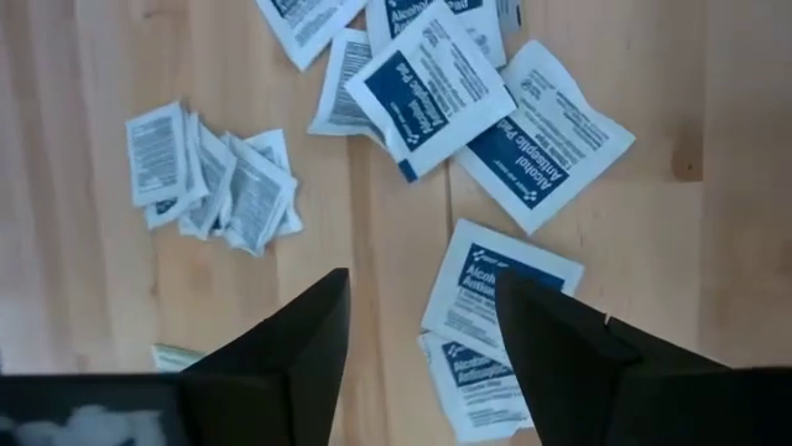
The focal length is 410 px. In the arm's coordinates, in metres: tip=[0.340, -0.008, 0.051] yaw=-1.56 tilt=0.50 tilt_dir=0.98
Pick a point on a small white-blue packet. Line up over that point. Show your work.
Small white-blue packet: pixel (485, 253)
Where the gripper would land: (477, 258)
Gap right in the picture: about 0.003 m
Gap up in the picture: about 0.002 m
Picture right, in the arm's axes = (cos(yaw), sin(yaw)) = (cos(-1.56), sin(-1.56)) = (0.011, -1.000)
Picture up, in the arm's axes = (-sin(yaw), cos(yaw)) = (1.000, 0.011)
Move = gap right * picture right + gap up * picture up = 0.003 * (0.011, -1.000) + 0.002 * (1.000, 0.011) = (0.002, -0.003) m
Goal = tip + move = (0.340, -0.008) + (0.002, -0.003) = (0.342, -0.011) m
Distance to move = sqrt(0.002^2 + (-0.003)^2) = 0.004 m
Already lined up (within 0.02 m)? 0.004 < 0.02, so yes
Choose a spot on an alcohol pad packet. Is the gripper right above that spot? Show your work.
Alcohol pad packet: pixel (551, 146)
Where the gripper would land: (477, 258)
Gap right in the picture: about 0.026 m
Gap up in the picture: about 0.043 m
Picture right, in the arm's axes = (cos(yaw), sin(yaw)) = (cos(-1.56), sin(-1.56)) = (0.011, -1.000)
Picture up, in the arm's axes = (-sin(yaw), cos(yaw)) = (1.000, 0.011)
Move = gap right * picture right + gap up * picture up = 0.026 * (0.011, -1.000) + 0.043 * (1.000, 0.011) = (0.043, -0.026) m
Goal = tip + move = (0.340, -0.008) + (0.043, -0.026) = (0.383, -0.034) m
Distance to move = sqrt(0.043^2 + (-0.026)^2) = 0.050 m
Lined up (within 0.02 m)? 0.050 >= 0.02, so no
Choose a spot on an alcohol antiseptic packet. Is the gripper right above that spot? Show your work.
Alcohol antiseptic packet: pixel (477, 385)
Where the gripper would land: (477, 258)
Gap right in the picture: about 0.000 m
Gap up in the picture: about -0.054 m
Picture right, in the arm's axes = (cos(yaw), sin(yaw)) = (cos(-1.56), sin(-1.56)) = (0.011, -1.000)
Picture up, in the arm's axes = (-sin(yaw), cos(yaw)) = (1.000, 0.011)
Move = gap right * picture right + gap up * picture up = 0.000 * (0.011, -1.000) + (-0.054) * (1.000, 0.011) = (-0.054, -0.001) m
Goal = tip + move = (0.340, -0.008) + (-0.054, -0.001) = (0.286, -0.009) m
Distance to move = sqrt((-0.054)^2 + (-0.001)^2) = 0.054 m
Lined up (within 0.02 m)? 0.054 >= 0.02, so no
